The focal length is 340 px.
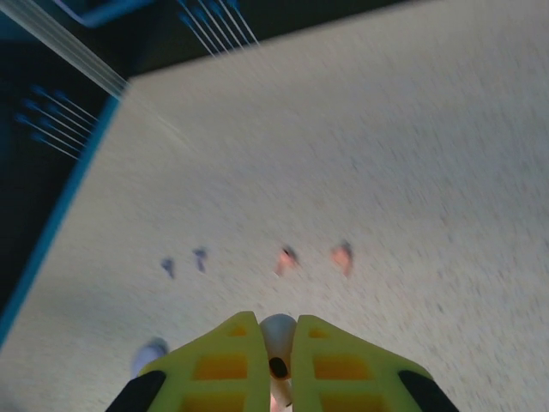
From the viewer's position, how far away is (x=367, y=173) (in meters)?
0.392

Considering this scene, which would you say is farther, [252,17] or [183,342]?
[252,17]

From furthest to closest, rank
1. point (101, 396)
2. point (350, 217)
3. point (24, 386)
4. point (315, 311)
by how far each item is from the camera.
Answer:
point (24, 386) → point (101, 396) → point (350, 217) → point (315, 311)

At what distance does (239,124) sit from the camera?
1.778ft

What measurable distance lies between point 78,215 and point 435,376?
26.56 inches

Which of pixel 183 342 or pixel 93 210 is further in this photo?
pixel 93 210

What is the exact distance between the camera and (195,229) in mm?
492

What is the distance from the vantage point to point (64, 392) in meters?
0.485

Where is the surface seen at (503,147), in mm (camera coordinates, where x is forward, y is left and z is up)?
(331, -226, 62)

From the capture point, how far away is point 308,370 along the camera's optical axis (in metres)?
0.063

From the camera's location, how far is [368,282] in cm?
34.0

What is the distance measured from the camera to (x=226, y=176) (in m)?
0.508

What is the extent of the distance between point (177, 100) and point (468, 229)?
0.566m

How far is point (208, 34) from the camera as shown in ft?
2.056

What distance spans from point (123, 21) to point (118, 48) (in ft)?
0.292

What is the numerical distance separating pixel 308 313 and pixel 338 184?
0.505ft

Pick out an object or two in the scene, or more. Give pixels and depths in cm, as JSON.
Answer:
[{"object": "pale bud", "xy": [278, 329], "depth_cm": 8.5}]

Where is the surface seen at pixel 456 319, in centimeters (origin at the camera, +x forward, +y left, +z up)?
(29.0, -15.8, -9.6)
